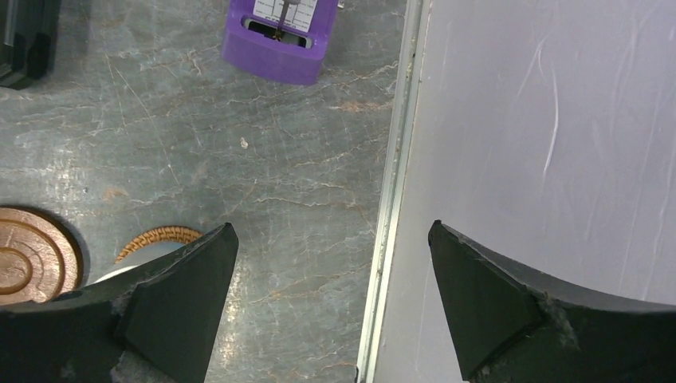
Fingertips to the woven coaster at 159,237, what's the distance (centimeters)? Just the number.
23.6
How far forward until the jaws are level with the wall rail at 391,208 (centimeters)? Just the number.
14.7
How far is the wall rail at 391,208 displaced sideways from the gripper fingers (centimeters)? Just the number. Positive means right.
6.2
